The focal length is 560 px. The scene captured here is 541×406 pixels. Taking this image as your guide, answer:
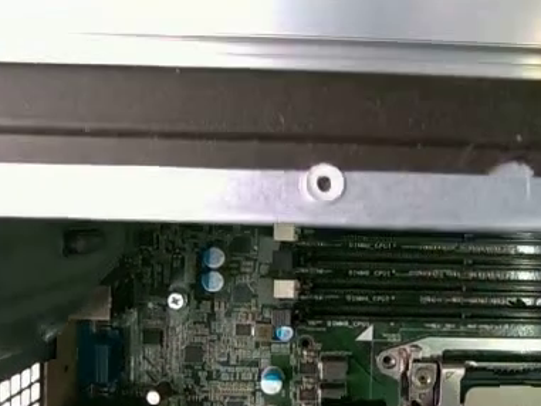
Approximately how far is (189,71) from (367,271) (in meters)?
0.159

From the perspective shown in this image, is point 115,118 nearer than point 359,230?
Yes

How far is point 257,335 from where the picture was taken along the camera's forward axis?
0.214 metres

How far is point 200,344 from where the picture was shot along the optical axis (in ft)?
0.714

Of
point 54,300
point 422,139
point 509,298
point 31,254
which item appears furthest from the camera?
point 509,298

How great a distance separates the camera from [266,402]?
8.48 inches

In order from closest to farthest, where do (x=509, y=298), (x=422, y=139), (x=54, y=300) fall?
(x=422, y=139), (x=54, y=300), (x=509, y=298)

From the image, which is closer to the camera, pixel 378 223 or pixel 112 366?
pixel 378 223

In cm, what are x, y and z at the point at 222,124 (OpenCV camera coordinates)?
(-0.6, -0.9, 6.8)

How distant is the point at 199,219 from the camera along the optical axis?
0.227 ft

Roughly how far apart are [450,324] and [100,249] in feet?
0.439

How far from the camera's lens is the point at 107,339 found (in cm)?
21.5

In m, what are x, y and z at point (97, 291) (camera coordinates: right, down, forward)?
(-0.058, 0.030, 0.194)

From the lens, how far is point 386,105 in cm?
6.6

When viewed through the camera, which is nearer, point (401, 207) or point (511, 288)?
point (401, 207)

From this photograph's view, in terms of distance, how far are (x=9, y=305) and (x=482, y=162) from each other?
93mm

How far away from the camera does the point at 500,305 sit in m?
0.210

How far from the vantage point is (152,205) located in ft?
0.227

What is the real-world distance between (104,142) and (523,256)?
0.607 ft

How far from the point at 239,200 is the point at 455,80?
0.097ft

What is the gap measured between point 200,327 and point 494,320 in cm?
11.3

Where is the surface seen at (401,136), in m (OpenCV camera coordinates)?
(0.016, -0.008, 0.066)

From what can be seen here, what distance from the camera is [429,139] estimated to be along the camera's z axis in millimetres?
66
